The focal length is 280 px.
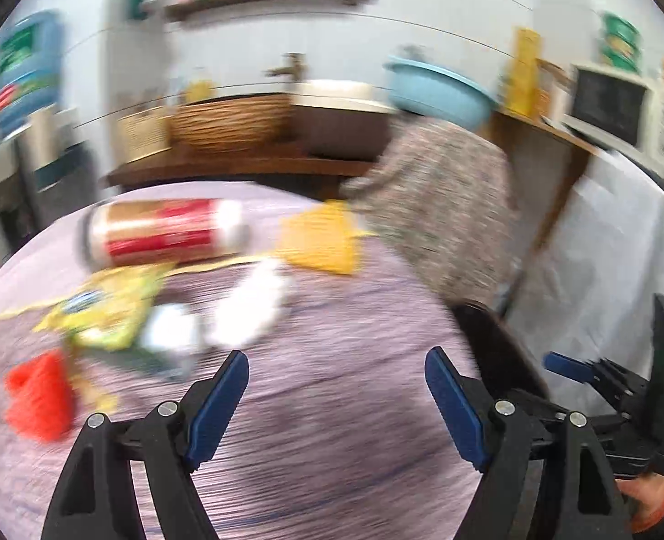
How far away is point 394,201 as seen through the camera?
661 millimetres

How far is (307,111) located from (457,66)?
0.739 metres

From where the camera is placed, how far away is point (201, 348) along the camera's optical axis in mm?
199

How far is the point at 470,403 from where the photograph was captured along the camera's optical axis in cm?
7.2

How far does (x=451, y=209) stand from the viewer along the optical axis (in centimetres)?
67.3

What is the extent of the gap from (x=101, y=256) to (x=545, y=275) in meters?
0.853

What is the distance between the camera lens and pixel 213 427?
74 millimetres

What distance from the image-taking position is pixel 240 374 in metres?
0.103

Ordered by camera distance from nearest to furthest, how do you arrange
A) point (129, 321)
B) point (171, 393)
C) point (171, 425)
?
1. point (171, 425)
2. point (129, 321)
3. point (171, 393)

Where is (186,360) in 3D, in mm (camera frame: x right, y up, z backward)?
(-107, -65, -177)

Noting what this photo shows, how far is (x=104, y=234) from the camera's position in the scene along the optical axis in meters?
0.215

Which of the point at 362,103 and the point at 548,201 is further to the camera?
the point at 548,201

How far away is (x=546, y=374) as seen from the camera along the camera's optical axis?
0.490m

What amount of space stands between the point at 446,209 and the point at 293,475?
0.690 metres

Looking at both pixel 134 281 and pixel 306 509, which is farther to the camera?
pixel 134 281

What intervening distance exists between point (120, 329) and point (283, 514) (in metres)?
0.155

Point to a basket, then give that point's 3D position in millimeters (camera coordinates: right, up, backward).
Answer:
(231, 119), at (-244, 366, -581)

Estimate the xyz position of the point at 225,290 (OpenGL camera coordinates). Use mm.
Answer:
(-106, -20, -263)
